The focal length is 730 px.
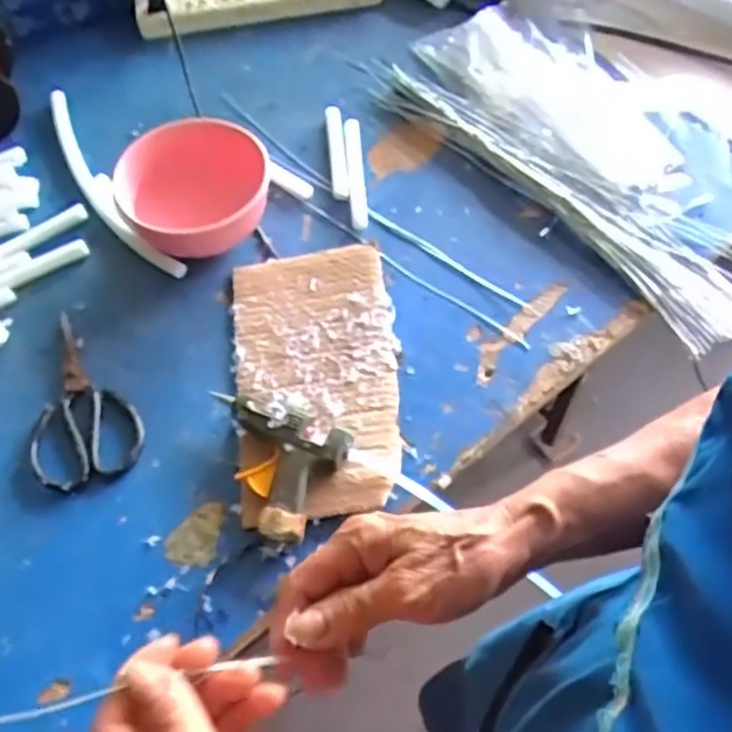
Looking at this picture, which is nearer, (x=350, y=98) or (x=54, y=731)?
(x=54, y=731)

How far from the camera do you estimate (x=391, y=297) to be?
718mm

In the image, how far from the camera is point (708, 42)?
0.858m

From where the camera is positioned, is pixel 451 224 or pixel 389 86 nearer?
pixel 451 224

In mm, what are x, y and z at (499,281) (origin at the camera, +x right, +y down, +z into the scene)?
(132, -83, 734)

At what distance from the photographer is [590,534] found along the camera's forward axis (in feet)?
1.145

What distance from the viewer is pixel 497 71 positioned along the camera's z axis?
851 millimetres

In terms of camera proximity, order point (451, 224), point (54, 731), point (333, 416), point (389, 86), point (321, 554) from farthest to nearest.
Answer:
point (389, 86) > point (451, 224) > point (333, 416) > point (54, 731) > point (321, 554)

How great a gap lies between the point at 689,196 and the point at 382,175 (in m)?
0.319

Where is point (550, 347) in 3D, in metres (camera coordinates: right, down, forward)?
(0.174, -0.017, 0.692)

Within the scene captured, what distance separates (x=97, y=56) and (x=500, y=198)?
0.550 m

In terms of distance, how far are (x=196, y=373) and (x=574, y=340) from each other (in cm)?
35.5

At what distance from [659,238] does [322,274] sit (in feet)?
1.107

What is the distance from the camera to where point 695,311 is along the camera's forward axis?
2.301 ft

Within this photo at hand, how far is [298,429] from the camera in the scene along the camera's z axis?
62.3 cm

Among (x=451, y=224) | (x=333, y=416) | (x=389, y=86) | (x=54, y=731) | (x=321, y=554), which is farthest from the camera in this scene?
(x=389, y=86)

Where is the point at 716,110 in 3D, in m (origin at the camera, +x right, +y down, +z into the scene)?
(0.382, -0.278, 0.816)

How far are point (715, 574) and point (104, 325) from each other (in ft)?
2.042

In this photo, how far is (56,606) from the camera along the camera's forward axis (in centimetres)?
57.6

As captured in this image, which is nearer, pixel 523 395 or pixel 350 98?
pixel 523 395

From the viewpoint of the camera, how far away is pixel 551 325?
703 mm

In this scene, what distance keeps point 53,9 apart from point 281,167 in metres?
0.380

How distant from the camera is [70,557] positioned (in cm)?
59.8
